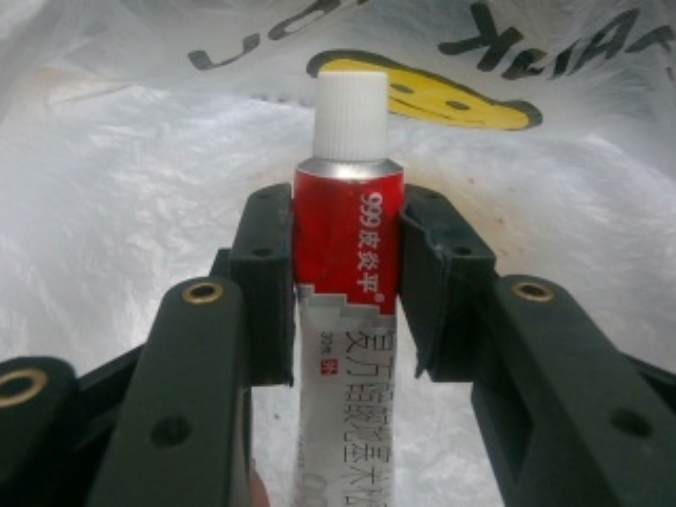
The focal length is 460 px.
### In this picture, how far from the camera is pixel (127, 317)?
Around 19.4 cm.

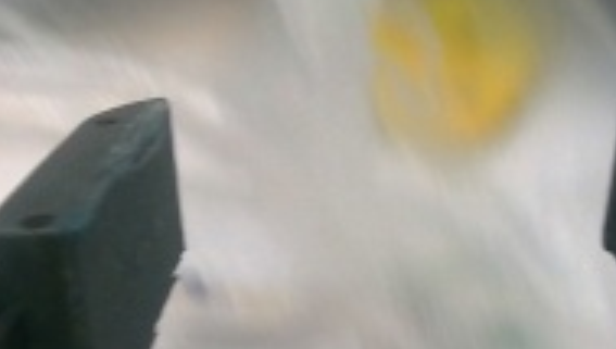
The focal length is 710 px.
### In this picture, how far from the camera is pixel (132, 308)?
Around 9.2 cm.

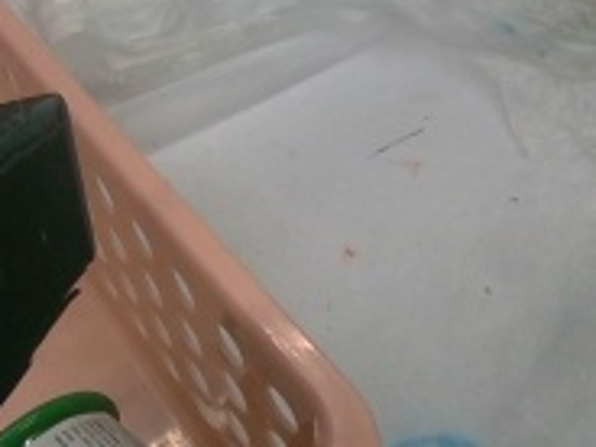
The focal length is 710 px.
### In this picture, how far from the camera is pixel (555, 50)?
Around 28.0 cm.

